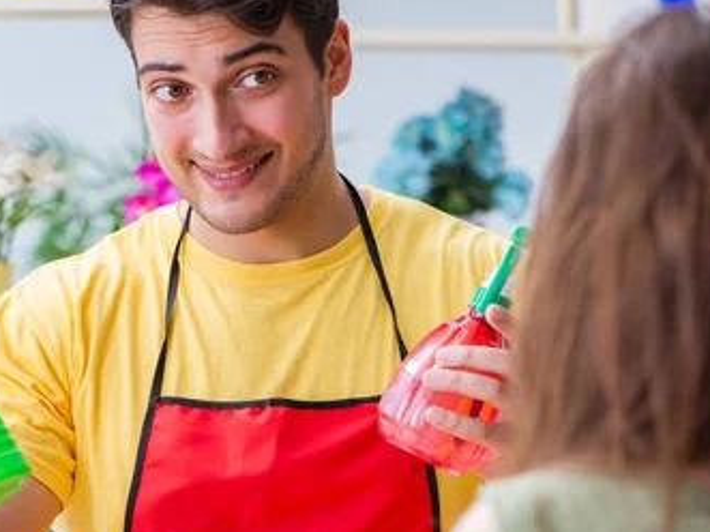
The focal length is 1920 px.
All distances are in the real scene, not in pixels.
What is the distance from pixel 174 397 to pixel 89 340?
0.33 feet

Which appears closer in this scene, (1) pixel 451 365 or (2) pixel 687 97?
(2) pixel 687 97

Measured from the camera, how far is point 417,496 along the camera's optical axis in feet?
5.95

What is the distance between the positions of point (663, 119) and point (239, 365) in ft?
3.14

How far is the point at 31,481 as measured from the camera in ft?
5.80

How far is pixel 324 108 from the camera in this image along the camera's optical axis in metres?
1.85

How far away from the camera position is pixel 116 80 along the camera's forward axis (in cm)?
563

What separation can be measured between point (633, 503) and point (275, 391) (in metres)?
0.93

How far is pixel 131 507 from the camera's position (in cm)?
180

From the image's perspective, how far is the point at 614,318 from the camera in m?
0.94

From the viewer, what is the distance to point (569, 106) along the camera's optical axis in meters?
0.99

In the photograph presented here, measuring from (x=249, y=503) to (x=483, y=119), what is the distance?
4.68ft

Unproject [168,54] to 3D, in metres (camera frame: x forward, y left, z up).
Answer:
(1.73, 0.17, 0.19)

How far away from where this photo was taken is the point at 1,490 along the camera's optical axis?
1301 mm

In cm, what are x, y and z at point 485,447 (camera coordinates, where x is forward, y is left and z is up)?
(152, -10, -14)

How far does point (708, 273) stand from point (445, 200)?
2.17 metres

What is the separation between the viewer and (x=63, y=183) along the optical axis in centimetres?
279

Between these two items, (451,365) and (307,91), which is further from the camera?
(307,91)

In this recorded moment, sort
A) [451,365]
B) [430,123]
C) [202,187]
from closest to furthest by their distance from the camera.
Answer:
[451,365]
[202,187]
[430,123]

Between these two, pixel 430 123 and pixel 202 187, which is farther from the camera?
pixel 430 123

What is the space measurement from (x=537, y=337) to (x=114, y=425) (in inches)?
36.2

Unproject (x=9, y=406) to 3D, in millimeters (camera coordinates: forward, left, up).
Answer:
(1779, 322, -131)

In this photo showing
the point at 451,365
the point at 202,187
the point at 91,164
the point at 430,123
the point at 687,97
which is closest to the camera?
the point at 687,97
